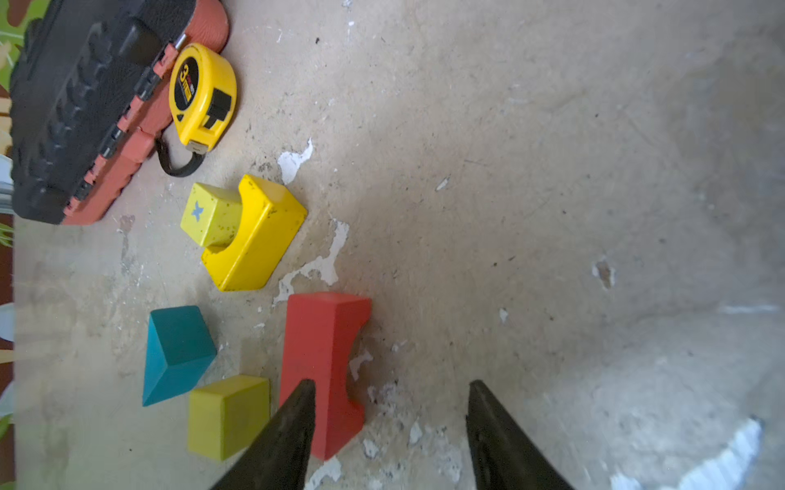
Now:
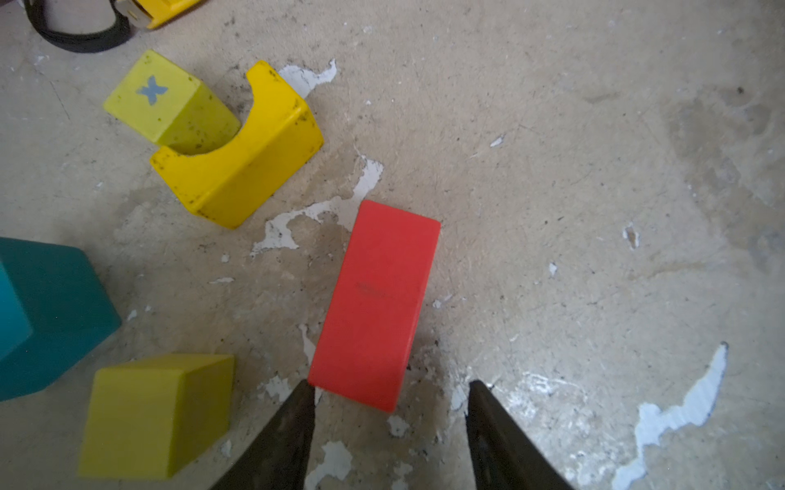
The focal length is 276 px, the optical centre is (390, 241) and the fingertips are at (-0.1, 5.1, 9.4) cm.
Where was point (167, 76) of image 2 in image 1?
[202, 200]
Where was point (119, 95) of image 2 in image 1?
[185, 217]
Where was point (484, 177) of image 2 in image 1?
[431, 223]
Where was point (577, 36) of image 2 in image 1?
[532, 32]
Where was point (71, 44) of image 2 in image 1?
[179, 174]
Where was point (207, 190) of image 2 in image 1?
[225, 276]
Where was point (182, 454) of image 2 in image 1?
[233, 446]
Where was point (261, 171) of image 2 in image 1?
[258, 253]
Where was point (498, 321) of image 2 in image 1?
[448, 366]
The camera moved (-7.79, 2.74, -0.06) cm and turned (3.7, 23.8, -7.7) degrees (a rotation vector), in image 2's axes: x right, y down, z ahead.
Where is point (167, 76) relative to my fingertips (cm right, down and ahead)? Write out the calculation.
Match in image 1: (202, 200)
Lens distortion: small
With the camera's turn undone = (202, 200) rotated by (-3.7, -23.8, 7.7) degrees = (-34, 153)
Disparity in x = -34 - 167 = -201 px
Pixels from centre = -34 - 390 = -424 px
Depth = (focal length · move right - pixels from centre · move ahead) / disparity = (276 · (-7.79) - (-424) · (-0.06)) / (-201) = (-2150.04 - 25.44) / (-201) = -2175.48 / (-201) = 10.8 cm
Right of the camera ≈ -8.8 cm
Down from the camera ≈ -6.1 cm
Offset = (right, down, depth) - fingertips = (-8.8, -6.1, 10.8) - (-0.1, 5.1, 9.4) = (-8.7, -11.2, 1.4) cm
If I closed now, would that point be between the fingertips? no
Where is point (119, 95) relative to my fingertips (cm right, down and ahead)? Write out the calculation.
Match in image 1: (185, 217)
Lens distortion: small
With the camera's turn undone = (185, 217) rotated by (-3.7, -23.8, 7.7) degrees = (-82, 172)
Disparity in x = -82 - 119 = -201 px
Pixels from centre = -82 - 390 = -472 px
Depth = (focal length · move right - pixels from centre · move ahead) / disparity = (276 · (-7.79) - (-472) · (-0.06)) / (-201) = (-2150.04 - 28.32) / (-201) = -2178.36 / (-201) = 10.8 cm
Right of the camera ≈ -10.7 cm
Down from the camera ≈ -5.4 cm
Offset = (right, down, depth) - fingertips = (-10.7, -5.4, 10.8) - (-0.1, 5.1, 9.4) = (-10.6, -10.5, 1.4) cm
If I closed now, would that point be between the fingertips? no
